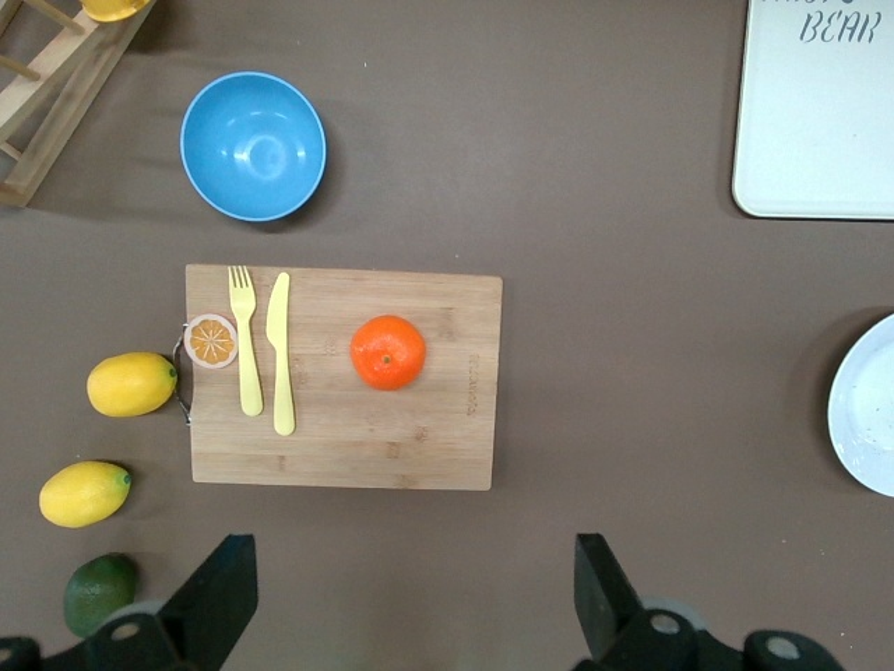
planar end effector move to the orange at (386, 345) (centimetres) = left 5, up 3
gripper advance to level with the yellow knife (centimetres) = 41
Tool tip up/down in camera frame to the yellow knife = up
axial distance tip to the orange at (386, 345) (centimetres) = 36
fingertips to the cutting board at (416, 436) (centimetres) = 43
